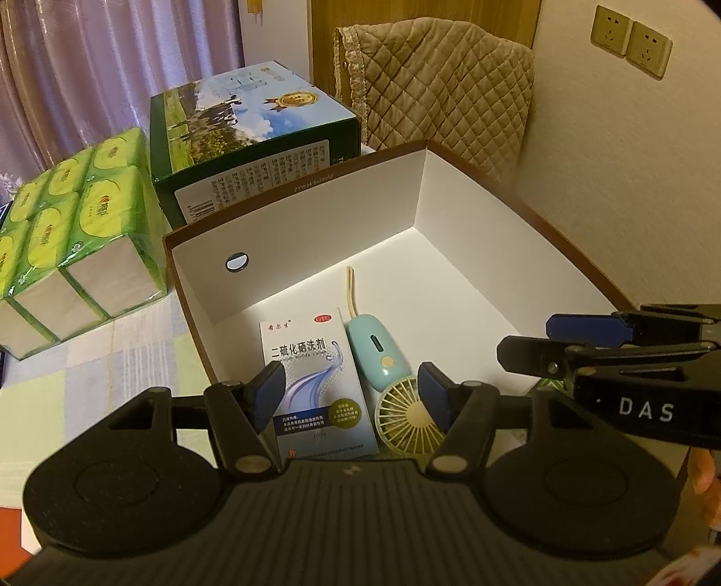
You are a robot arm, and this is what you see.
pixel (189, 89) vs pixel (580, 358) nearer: pixel (580, 358)
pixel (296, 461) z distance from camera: 6.1 cm
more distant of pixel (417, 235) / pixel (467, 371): pixel (417, 235)
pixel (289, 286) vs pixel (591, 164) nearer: pixel (289, 286)
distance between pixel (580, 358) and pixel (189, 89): 50.1 cm
